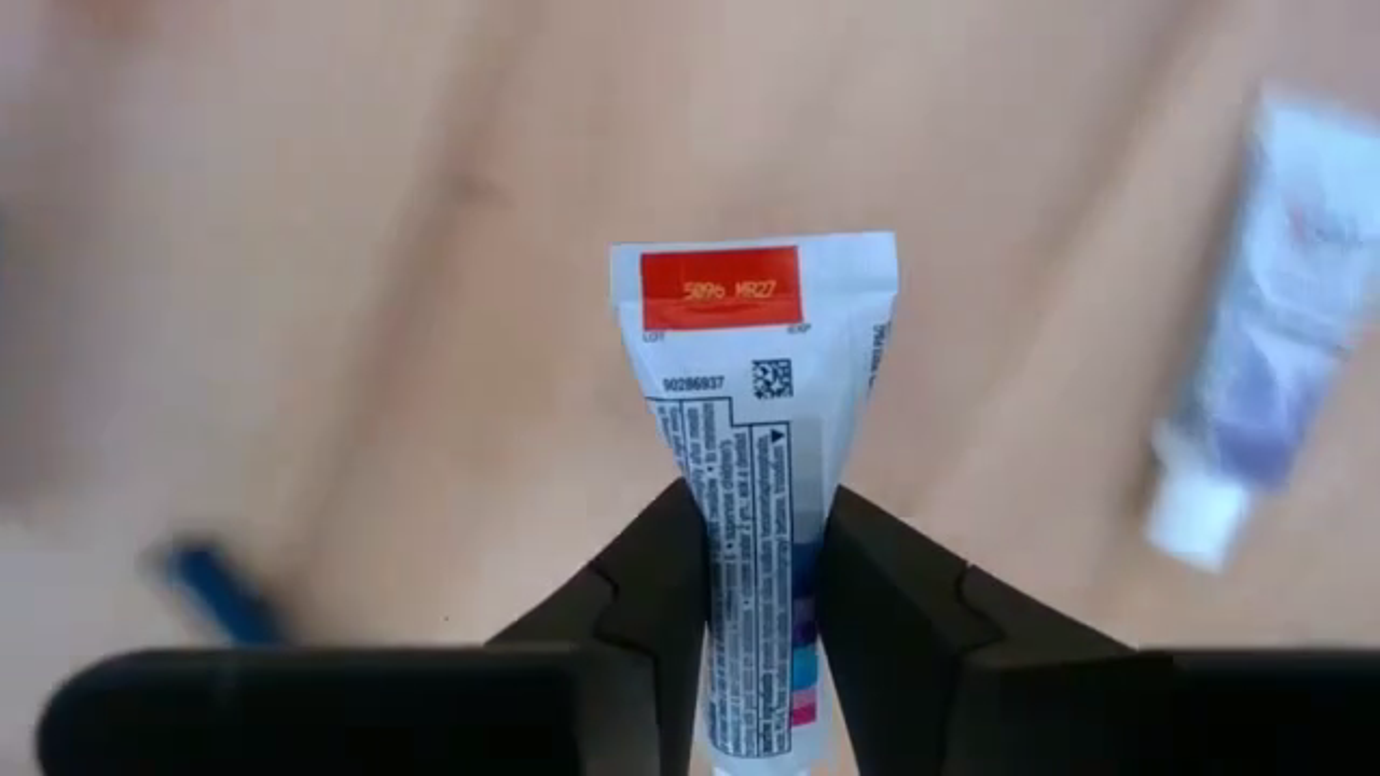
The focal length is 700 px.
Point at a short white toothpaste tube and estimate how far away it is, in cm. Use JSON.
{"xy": [1296, 292], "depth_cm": 15.4}
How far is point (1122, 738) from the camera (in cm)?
3.8
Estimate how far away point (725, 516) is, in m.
0.088
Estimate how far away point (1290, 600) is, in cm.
18.4
